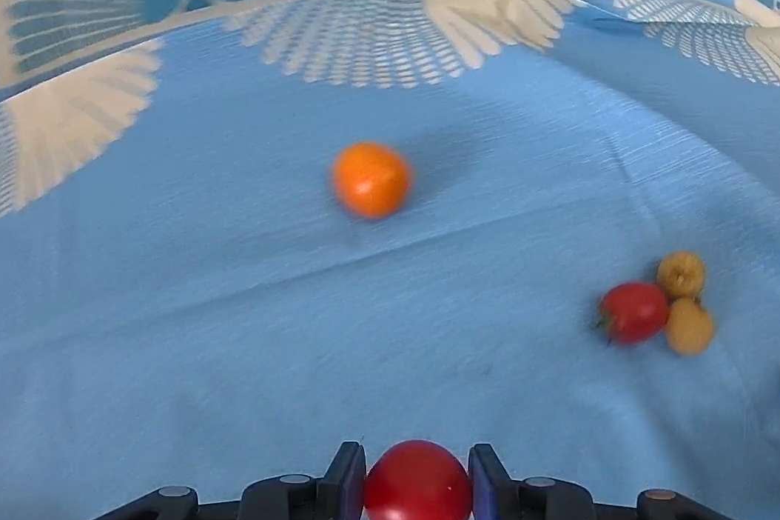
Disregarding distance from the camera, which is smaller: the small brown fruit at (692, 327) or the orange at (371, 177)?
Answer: small brown fruit
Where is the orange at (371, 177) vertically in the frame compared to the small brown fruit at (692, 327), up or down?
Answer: up
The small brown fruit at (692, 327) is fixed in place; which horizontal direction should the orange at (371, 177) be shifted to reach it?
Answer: right
